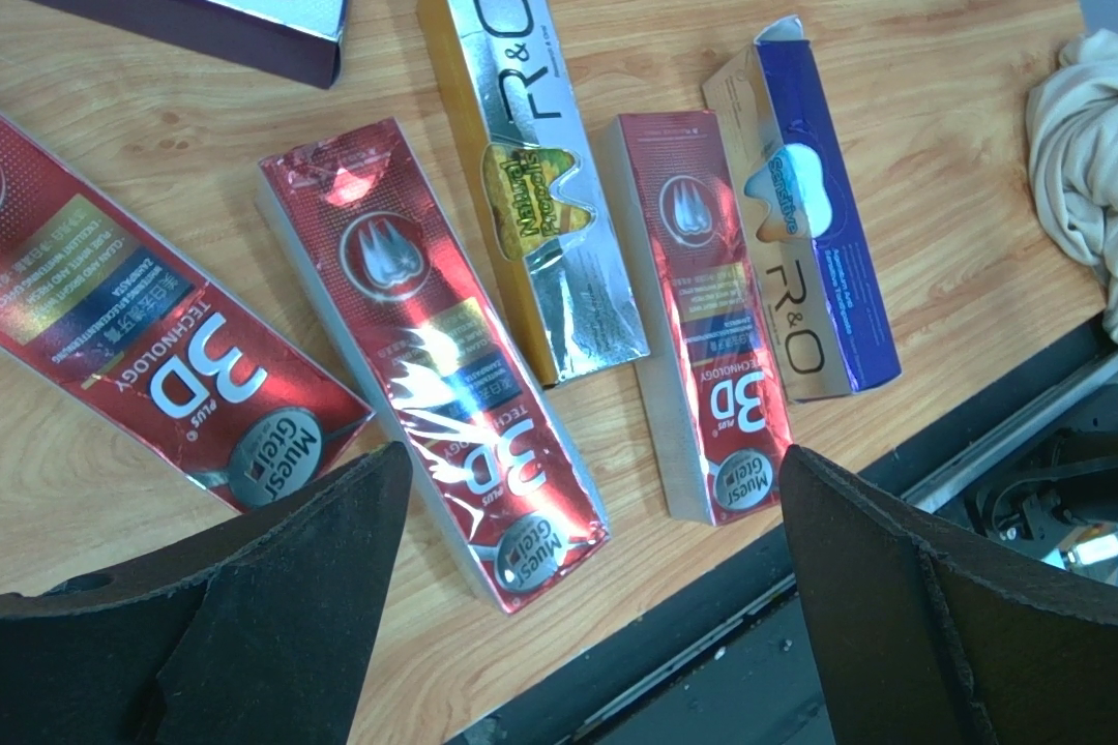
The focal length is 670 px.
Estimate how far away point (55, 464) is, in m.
0.236
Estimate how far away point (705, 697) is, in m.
0.338
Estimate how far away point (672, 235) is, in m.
0.311
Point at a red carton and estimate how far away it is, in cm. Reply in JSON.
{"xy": [52, 272], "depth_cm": 21.2}
